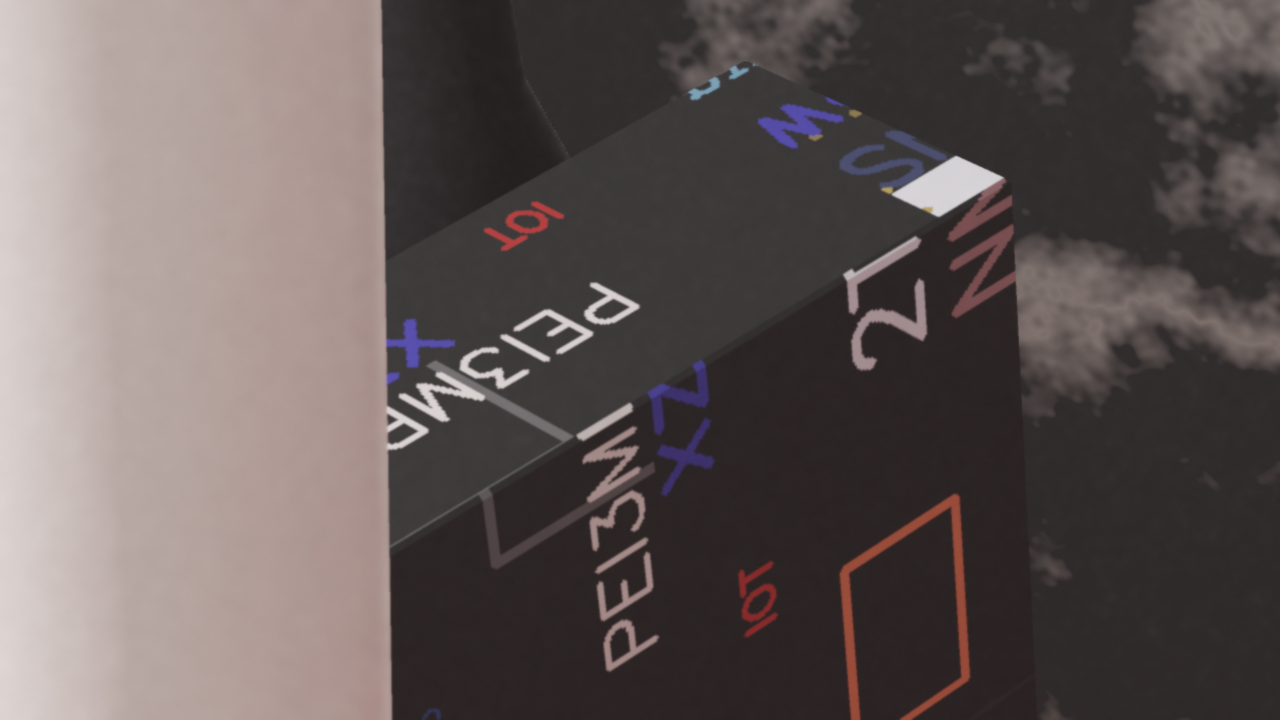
In camera coordinates, the spot at pixel (704, 599) has a depth of 69.5 cm.
In camera coordinates, the spot at pixel (1034, 568) has a depth of 132.8 cm.
In camera coordinates, the spot at pixel (879, 639) has a depth of 72.9 cm.
In camera coordinates, the spot at pixel (520, 180) has a depth of 82.2 cm.
In camera coordinates, the spot at pixel (393, 253) has a depth of 82.2 cm.
In camera coordinates, the spot at pixel (51, 442) has a depth of 47.4 cm.
Relative to the camera, the spot at pixel (680, 587) sits at a depth of 68.9 cm.
